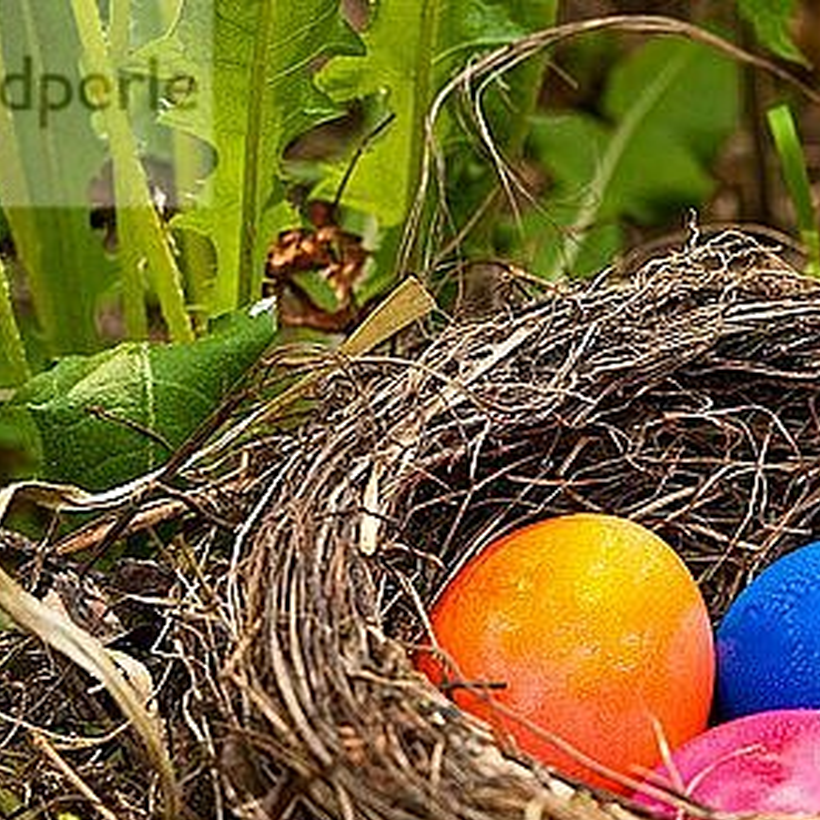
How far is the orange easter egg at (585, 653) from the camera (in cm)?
81.7
